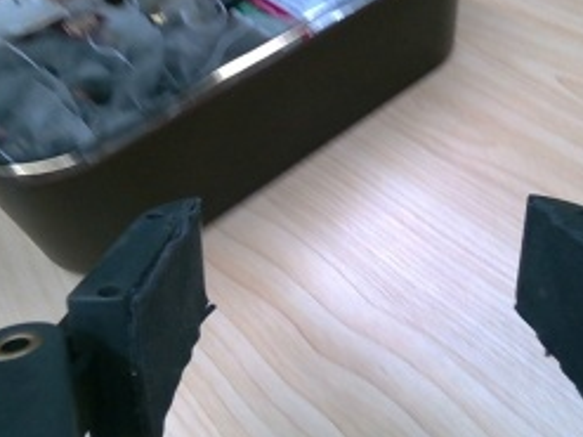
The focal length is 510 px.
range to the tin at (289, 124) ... 22.3cm.
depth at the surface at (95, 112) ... 20.8cm.
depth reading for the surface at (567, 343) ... 8.4cm.
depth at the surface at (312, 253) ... 21.4cm.
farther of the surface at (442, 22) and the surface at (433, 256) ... The surface at (442, 22).
